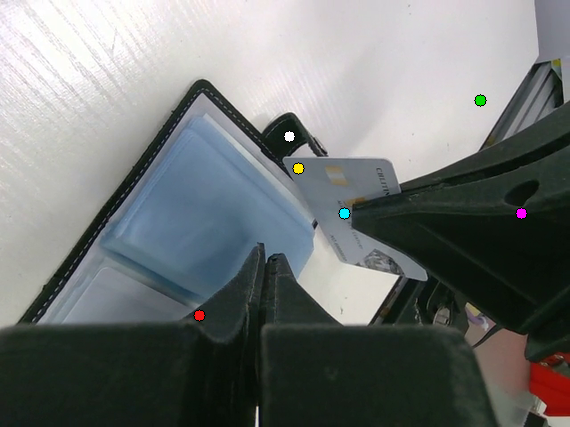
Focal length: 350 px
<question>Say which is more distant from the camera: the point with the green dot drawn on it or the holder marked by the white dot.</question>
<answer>point with the green dot drawn on it</answer>
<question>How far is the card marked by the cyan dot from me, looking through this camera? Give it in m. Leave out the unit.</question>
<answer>0.175</answer>
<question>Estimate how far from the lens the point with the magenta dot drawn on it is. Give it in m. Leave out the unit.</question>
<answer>0.096</answer>
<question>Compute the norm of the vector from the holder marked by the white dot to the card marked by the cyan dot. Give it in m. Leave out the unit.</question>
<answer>0.049</answer>
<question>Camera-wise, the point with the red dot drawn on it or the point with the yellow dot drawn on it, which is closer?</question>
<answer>point with the red dot drawn on it</answer>
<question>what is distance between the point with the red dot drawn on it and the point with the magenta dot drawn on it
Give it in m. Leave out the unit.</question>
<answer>0.091</answer>
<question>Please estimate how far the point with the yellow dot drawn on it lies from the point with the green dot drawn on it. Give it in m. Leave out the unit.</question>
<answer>0.274</answer>
